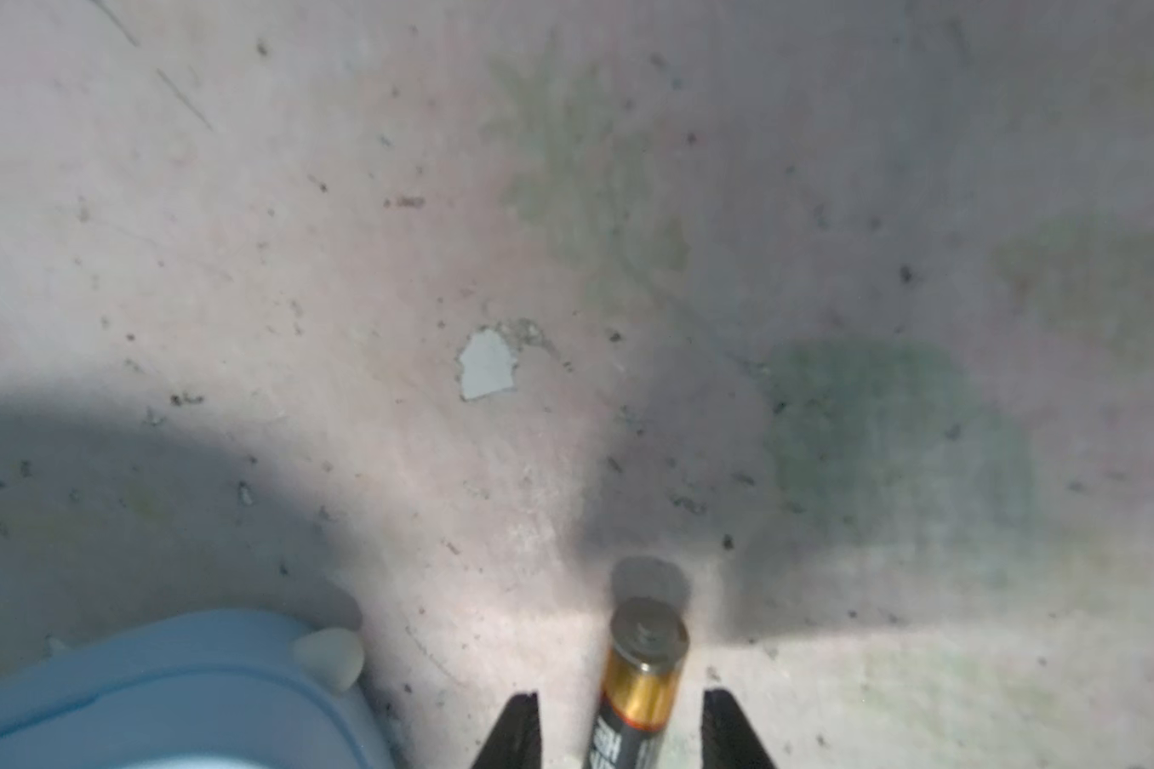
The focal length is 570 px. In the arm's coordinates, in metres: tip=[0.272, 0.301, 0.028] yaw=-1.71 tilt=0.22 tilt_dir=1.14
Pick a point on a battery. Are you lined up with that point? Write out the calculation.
Battery: pixel (631, 743)
Where the gripper would land: (614, 703)
Offset right in the image ≈ 0.003 m
Offset up in the image ≈ -0.008 m
Image right, in the arm's axes = (cos(yaw), sin(yaw)) = (cos(-1.71), sin(-1.71)) = (-0.139, -0.990)
Image up, in the arm's axes = (-sin(yaw), cos(yaw)) = (0.990, -0.139)
Move = offset right × image right + offset up × image up = 0.003 × (-0.139, -0.990) + (-0.008) × (0.990, -0.139) = (-0.008, -0.002) m
Goal = tip + move = (0.272, 0.301) + (-0.008, -0.002) = (0.264, 0.299) m
Distance to move = √((-0.008)² + (-0.002)²) = 0.008 m
Lined up (within 0.02 m)? 0.008 < 0.02, so yes
